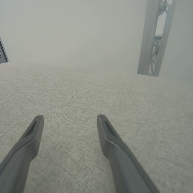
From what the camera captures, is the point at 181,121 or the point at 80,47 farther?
the point at 80,47

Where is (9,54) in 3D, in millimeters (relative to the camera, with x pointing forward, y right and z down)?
(920, -654, -326)

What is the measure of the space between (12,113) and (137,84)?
170 millimetres

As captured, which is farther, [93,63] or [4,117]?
[93,63]

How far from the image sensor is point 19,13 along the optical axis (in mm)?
694

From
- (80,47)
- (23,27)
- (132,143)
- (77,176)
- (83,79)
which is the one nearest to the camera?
(77,176)

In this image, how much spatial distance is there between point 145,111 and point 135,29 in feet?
1.41

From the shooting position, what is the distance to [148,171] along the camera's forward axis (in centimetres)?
8.6

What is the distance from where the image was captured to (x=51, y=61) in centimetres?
73.7

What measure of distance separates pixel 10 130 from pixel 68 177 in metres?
0.08

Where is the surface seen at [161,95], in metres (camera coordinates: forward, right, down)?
(0.174, 0.075, -0.001)

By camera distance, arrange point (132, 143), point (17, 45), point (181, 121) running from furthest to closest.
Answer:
point (17, 45) > point (181, 121) > point (132, 143)

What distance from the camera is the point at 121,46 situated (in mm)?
537

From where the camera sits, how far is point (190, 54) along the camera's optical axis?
18.21 inches

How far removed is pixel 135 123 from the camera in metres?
0.13

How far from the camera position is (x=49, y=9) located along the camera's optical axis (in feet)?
1.98

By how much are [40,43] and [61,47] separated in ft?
0.51

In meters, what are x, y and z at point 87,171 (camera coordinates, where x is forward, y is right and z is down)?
(0.084, -0.006, 0.049)

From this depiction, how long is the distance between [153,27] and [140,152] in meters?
0.48

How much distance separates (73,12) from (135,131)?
59.5 cm

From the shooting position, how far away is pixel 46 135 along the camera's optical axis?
0.11 m

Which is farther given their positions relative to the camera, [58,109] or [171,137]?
[58,109]

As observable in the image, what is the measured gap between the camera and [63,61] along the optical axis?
704 millimetres
